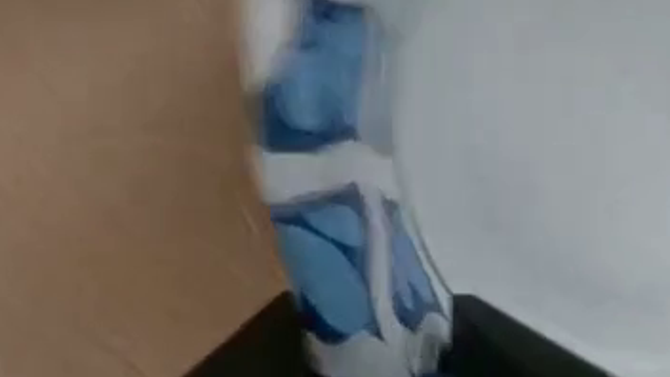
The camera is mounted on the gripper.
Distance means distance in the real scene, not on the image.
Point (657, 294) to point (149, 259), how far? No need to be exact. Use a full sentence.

The straight-line distance between point (657, 294) and point (149, 259) is 103 mm.

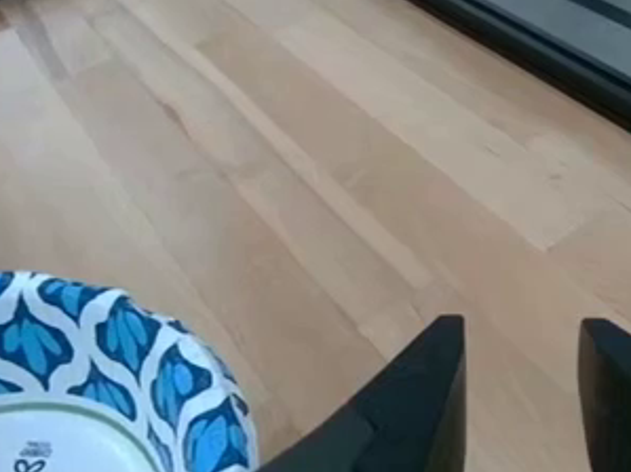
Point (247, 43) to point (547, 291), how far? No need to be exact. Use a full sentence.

The straight-line distance between point (247, 43) and point (547, 291) is 315 mm.

